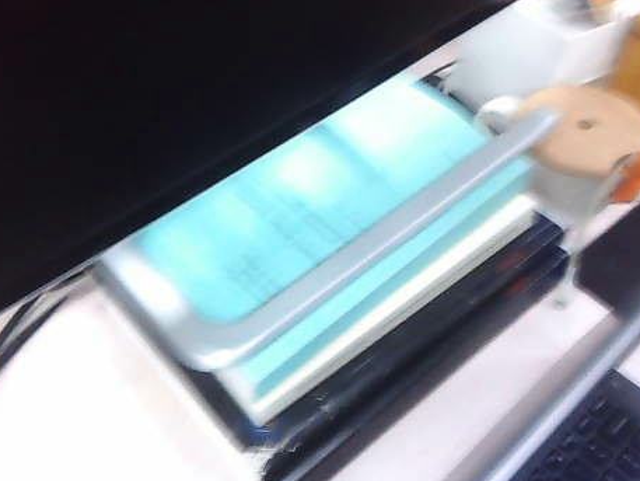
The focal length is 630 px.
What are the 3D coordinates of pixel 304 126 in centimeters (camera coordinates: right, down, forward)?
(-0.8, -6.0, 33.9)

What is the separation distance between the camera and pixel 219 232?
40.3 cm

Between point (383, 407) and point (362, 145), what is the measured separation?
0.182 meters

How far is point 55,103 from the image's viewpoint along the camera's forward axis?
9.11 inches

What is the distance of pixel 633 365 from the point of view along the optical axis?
0.454 meters

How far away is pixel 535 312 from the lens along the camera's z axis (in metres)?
0.484

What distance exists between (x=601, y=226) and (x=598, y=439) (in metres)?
0.200

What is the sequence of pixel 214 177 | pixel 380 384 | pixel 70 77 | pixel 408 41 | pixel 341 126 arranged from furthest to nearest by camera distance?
pixel 341 126
pixel 380 384
pixel 408 41
pixel 214 177
pixel 70 77

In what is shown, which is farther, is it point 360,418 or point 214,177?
point 360,418

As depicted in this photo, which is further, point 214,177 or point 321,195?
point 321,195

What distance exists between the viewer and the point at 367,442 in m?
0.408

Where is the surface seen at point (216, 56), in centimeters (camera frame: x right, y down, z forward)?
(-4.4, -7.7, 27.1)

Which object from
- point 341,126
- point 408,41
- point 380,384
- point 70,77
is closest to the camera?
point 70,77

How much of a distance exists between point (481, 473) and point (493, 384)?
6.6 centimetres

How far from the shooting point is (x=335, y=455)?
0.389m

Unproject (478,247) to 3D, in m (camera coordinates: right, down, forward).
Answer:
(0.109, 0.005, 0.439)

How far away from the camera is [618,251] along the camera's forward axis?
0.518 m

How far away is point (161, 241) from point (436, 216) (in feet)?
0.575

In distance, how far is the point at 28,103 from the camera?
224 millimetres

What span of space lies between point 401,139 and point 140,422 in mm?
268

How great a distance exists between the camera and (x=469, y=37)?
0.603 m

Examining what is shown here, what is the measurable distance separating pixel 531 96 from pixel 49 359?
1.384 ft

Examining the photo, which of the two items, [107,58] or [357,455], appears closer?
[107,58]
